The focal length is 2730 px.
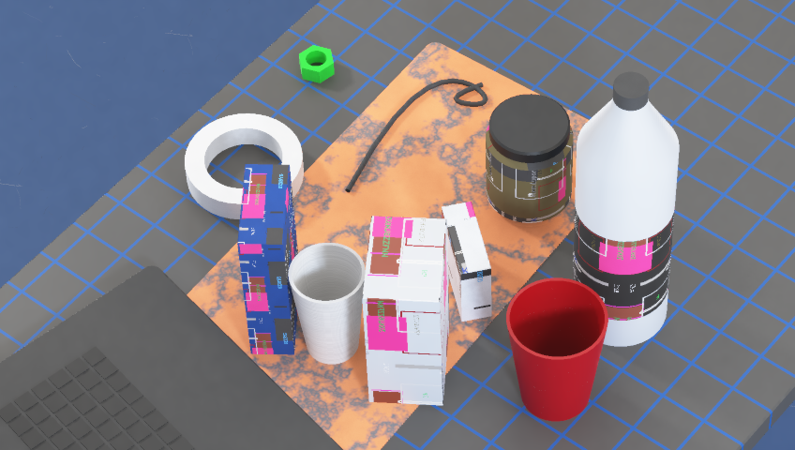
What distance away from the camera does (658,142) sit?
2316mm

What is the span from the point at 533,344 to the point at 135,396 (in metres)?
0.36

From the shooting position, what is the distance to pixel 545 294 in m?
2.42

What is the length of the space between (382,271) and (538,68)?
0.43 m

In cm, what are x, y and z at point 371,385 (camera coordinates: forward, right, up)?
(244.9, -2.3, -14.4)

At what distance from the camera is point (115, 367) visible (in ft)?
8.16

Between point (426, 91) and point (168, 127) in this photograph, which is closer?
point (426, 91)

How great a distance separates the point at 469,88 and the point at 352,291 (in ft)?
1.17

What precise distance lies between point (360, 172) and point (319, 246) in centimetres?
20.1

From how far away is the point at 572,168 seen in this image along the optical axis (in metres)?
2.58

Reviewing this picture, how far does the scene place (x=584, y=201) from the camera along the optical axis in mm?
2370

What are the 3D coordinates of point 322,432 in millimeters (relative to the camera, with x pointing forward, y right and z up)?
(2438, -67, -185)

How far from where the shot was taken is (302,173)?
103.55 inches

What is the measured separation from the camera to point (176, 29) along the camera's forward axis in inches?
151.93

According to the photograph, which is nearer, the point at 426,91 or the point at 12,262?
the point at 426,91

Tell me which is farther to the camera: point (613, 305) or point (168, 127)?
point (168, 127)

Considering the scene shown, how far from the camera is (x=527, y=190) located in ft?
8.36
